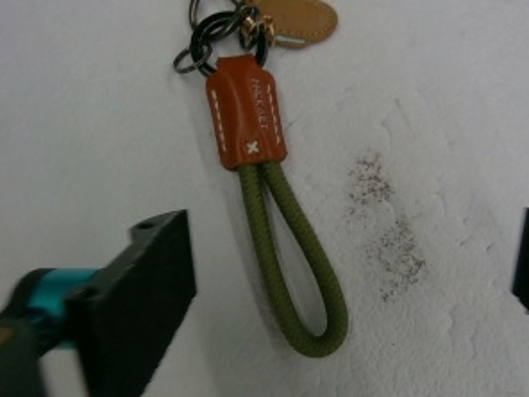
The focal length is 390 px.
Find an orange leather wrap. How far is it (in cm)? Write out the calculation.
Position in the image: (240, 86)
Edges: (234, 57), (254, 163)
Apparent size = √((254 - 234)² + (163 - 57)²) = 108 px
Real size ≈ 3.7 cm
Depth = focal length · real size / apparent size = 390 · 3.7 / 108 = 13.4 cm
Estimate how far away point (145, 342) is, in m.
0.075
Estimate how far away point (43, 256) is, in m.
0.127
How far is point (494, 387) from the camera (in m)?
0.138
